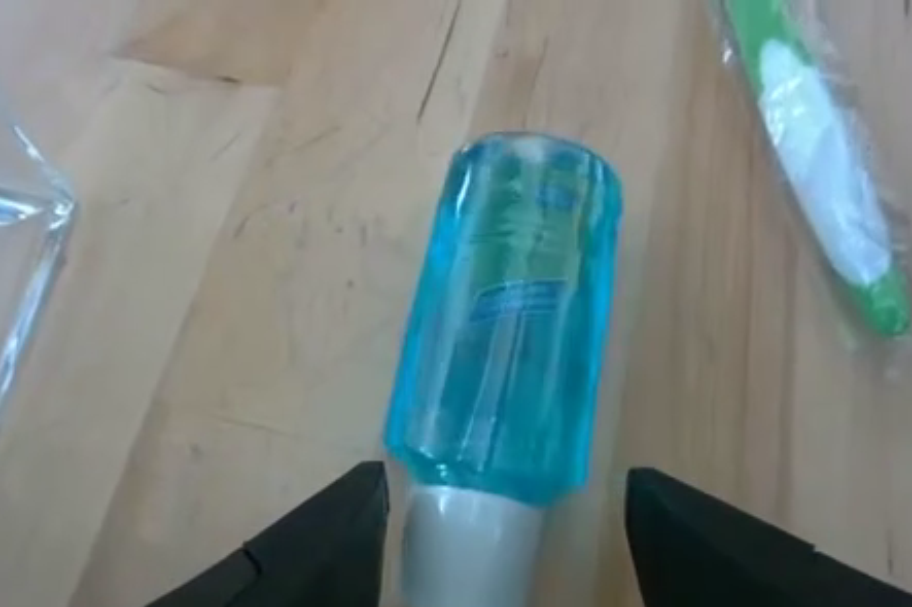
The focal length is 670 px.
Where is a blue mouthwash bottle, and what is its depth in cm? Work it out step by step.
Location: (501, 309)
Endpoints: (398, 364), (596, 393)
Apparent span = √((596 - 398)² + (393 - 364)²) = 200 px
Real span ≈ 3.5 cm
Distance from the camera = focal length × real span / apparent span = 670 × 3.5 / 200 = 11.7 cm
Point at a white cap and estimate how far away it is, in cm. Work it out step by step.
Location: (462, 556)
Endpoints: (401, 543), (535, 570)
Apparent span = √((535 - 401)² + (570 - 543)²) = 137 px
Real span ≈ 2.3 cm
Distance from the camera = focal length × real span / apparent span = 670 × 2.3 / 137 = 11.2 cm
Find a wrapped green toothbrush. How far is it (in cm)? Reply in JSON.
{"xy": [822, 186], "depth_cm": 13.5}
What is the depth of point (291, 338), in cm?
13.5
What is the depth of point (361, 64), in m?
0.159
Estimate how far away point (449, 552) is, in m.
0.107
